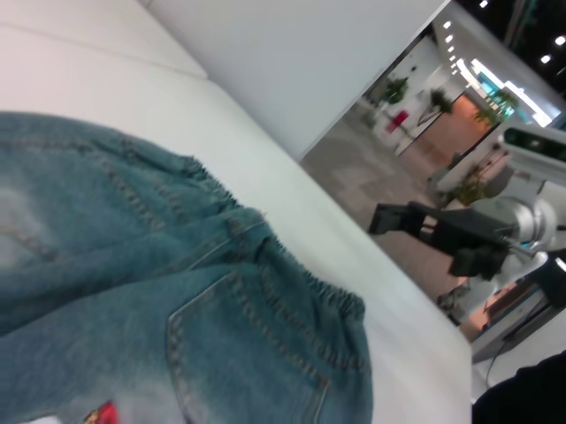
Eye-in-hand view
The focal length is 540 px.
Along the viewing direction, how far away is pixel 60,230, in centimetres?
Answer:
Close to 32.6 cm.
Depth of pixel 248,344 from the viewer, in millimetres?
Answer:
That's 376 mm.
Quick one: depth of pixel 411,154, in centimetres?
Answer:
I'd estimate 524.7 cm.
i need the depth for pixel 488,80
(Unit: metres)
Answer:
Its depth is about 5.110 m.
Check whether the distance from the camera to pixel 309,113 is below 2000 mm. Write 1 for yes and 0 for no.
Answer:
1
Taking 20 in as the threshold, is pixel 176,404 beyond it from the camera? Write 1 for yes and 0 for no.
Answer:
0
